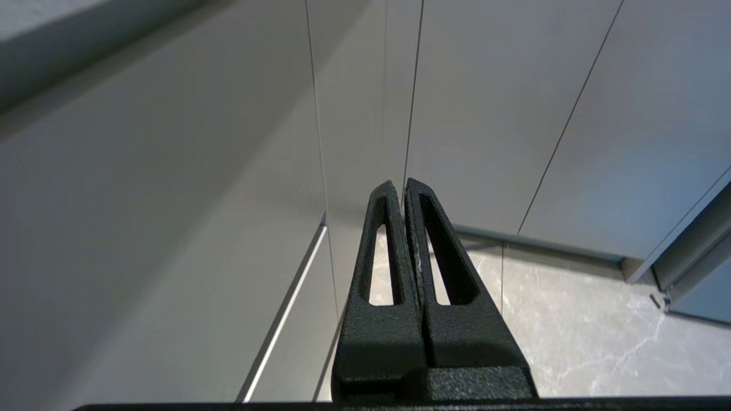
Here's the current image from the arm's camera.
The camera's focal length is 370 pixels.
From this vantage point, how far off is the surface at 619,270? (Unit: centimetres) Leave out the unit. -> 99.8
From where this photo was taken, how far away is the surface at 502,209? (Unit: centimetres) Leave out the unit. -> 91.3
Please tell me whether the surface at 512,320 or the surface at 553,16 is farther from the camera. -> surface at 512,320
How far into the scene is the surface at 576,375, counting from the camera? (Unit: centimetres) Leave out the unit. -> 81.1
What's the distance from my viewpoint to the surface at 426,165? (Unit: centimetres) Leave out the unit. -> 87.7
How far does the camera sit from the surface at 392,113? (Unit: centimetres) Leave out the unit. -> 80.5
